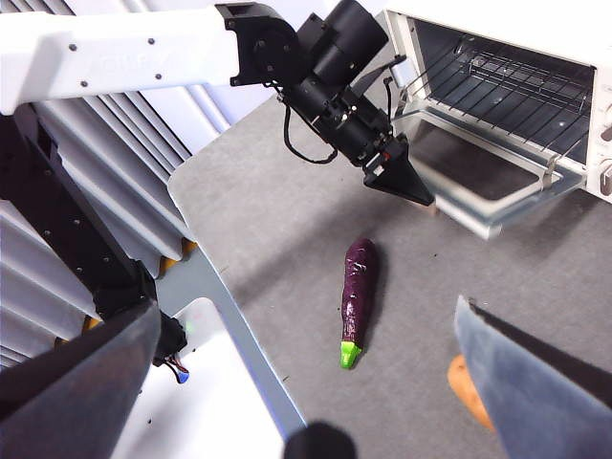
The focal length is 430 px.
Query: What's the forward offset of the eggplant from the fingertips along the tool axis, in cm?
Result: 35.5cm
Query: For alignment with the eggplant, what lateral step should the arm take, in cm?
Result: Right 5.2cm
